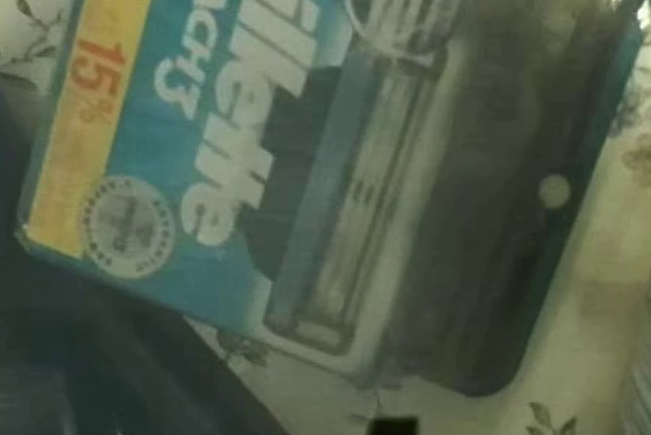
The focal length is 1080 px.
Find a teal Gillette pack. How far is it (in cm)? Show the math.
Location: (349, 53)
Edge pixels: (71, 22), (581, 199)
Apparent size = √((581 − 71)² + (199 − 22)²) = 540 px
Physical size ≈ 11.1 cm
Depth = focal length × physical size / apparent size = 1080 × 11.1 / 540 = 22.2 cm
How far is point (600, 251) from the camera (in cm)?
24.2
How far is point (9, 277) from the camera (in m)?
0.239
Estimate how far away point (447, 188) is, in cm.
21.1
